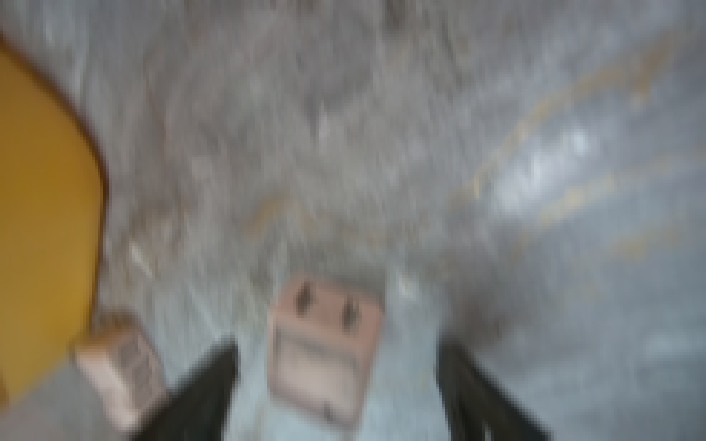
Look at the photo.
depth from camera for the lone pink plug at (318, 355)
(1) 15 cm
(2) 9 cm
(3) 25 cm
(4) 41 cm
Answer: 2
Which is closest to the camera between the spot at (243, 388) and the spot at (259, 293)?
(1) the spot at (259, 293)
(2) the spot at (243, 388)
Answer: 1
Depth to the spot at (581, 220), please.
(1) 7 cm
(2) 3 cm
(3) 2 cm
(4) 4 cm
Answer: 1
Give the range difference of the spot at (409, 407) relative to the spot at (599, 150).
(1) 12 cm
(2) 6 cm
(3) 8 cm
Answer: 2
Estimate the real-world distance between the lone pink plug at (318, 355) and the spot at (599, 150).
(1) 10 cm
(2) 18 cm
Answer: 1
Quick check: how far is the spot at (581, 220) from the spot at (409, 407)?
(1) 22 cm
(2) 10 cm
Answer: 2
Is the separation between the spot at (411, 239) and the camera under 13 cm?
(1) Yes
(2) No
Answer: 1
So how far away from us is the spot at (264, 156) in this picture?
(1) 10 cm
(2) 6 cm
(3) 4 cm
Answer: 1
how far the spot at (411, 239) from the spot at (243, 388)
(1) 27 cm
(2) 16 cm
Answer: 2
